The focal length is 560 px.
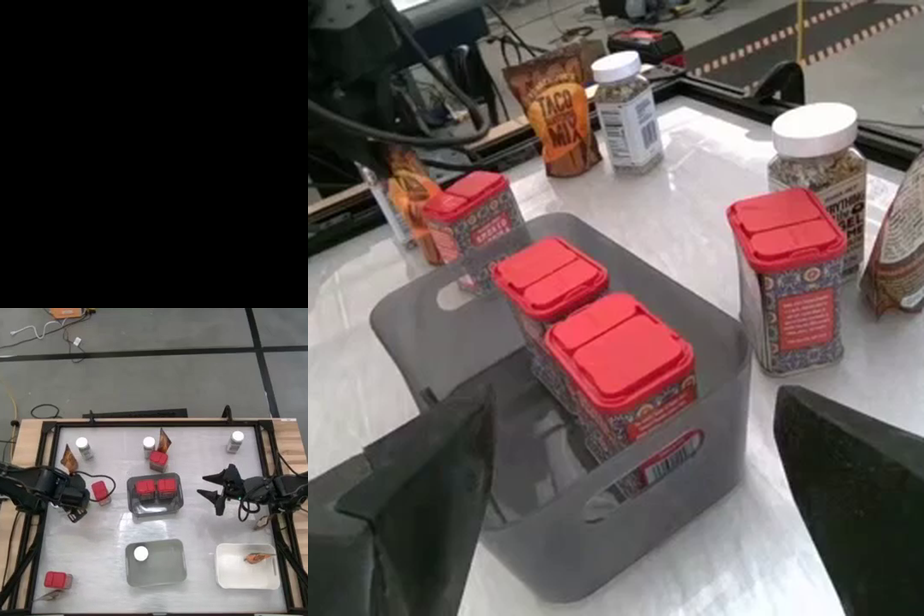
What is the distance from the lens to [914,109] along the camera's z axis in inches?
101.40

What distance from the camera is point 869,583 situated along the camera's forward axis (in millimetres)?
80

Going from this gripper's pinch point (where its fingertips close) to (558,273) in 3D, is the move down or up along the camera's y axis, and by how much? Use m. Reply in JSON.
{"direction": "up", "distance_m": 0.038}

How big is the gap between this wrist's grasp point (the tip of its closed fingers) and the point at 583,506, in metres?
0.115

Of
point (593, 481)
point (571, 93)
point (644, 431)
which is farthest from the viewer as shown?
point (571, 93)

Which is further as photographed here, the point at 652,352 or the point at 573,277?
the point at 573,277

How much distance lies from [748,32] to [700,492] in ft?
13.281

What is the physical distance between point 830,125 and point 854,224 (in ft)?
0.224

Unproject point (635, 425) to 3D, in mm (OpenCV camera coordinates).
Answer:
(8, 49, 232)

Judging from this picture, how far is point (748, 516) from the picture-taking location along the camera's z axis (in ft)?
0.873

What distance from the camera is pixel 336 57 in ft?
1.260

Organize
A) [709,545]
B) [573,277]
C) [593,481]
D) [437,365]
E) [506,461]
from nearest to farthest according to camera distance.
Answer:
1. [593,481]
2. [709,545]
3. [573,277]
4. [506,461]
5. [437,365]

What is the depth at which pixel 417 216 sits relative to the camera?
486 mm

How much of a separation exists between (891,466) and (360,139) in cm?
46.3

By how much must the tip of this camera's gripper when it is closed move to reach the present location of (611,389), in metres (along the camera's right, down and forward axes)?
(-0.006, 0.013, 0.116)

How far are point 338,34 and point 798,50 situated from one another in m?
3.418

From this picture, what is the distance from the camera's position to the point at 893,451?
7.8cm

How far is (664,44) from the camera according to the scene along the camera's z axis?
9.889ft

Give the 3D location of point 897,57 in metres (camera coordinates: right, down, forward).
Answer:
(1.499, -1.340, 3.053)

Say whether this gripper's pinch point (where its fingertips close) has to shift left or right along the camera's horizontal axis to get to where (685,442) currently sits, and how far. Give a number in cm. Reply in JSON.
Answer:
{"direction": "right", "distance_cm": 2.3}

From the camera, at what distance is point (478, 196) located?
0.423m

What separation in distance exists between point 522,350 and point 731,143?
0.332 metres

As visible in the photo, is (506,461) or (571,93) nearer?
(506,461)

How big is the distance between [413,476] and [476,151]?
0.689 m

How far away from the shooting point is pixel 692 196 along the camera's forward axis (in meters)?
0.516

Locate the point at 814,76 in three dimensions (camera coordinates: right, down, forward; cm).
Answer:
(108.2, -126.5, 309.8)

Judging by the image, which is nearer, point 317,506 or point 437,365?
point 317,506
